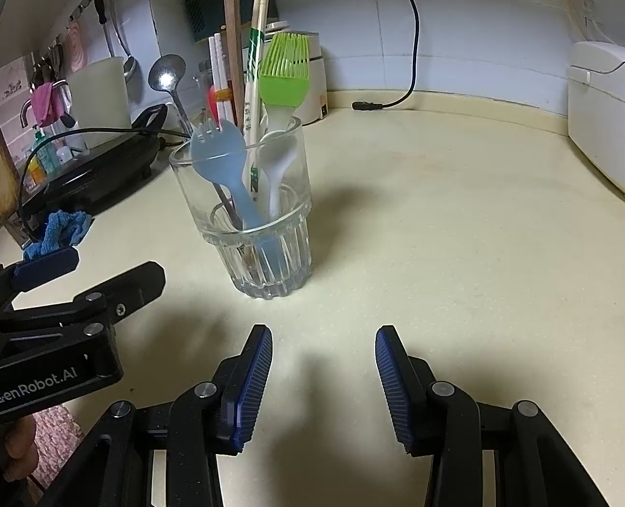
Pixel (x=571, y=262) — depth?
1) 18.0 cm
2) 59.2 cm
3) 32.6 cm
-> 1
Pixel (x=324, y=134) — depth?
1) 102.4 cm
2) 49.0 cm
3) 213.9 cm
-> 2
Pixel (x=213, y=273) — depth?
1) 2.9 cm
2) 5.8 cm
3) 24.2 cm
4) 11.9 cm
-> 3
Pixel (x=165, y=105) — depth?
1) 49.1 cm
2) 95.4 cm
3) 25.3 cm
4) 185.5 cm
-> 1
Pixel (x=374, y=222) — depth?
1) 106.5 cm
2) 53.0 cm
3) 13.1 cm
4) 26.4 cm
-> 4
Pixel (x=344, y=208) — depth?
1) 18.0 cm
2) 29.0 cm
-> 2
